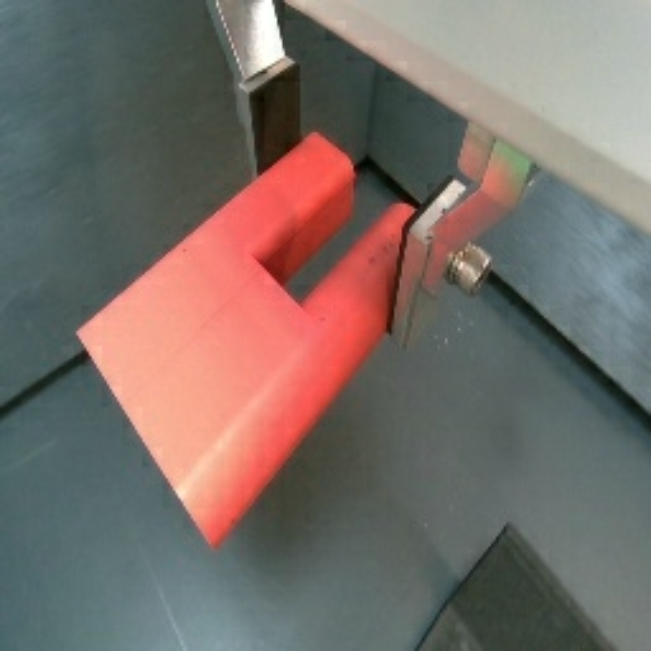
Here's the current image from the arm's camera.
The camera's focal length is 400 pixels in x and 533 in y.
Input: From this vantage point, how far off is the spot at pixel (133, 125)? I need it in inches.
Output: It's about 9.4 inches away.
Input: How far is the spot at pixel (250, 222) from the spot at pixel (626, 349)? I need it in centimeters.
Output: Estimated: 23.3 centimeters.
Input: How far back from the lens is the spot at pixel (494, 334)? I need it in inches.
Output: Its depth is about 10.4 inches.
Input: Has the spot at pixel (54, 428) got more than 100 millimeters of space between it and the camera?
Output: Yes
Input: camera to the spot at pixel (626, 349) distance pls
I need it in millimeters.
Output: I'd estimate 235 millimeters.
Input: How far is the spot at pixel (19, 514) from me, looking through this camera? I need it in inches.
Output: Its depth is about 7.8 inches.
